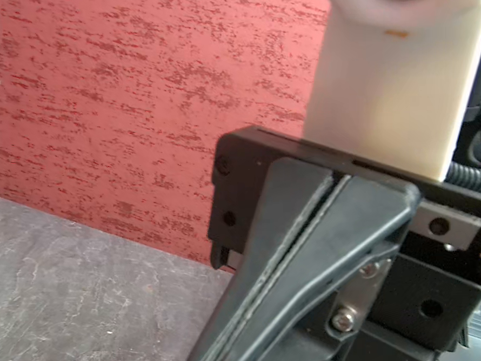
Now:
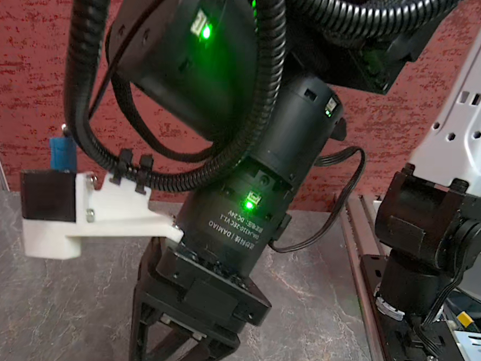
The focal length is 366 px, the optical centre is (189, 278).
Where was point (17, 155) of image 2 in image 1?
[7, 162]
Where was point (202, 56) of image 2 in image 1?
moved
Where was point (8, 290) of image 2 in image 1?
out of view
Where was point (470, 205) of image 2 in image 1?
moved
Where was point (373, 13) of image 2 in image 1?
moved
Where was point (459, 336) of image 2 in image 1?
out of view
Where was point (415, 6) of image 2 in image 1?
moved
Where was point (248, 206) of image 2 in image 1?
moved
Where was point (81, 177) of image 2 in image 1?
moved
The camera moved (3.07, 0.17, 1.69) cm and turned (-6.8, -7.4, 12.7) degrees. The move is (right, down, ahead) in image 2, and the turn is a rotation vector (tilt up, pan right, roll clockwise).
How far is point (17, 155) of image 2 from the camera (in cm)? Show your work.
Match in image 1: (7, 162)
Lens distortion: small, but non-square pixels can throw off triangulation
Depth by eye: about 79.4 cm
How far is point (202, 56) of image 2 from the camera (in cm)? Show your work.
Match in image 1: it moved, so can't triangulate
Depth by eye: about 15.2 cm
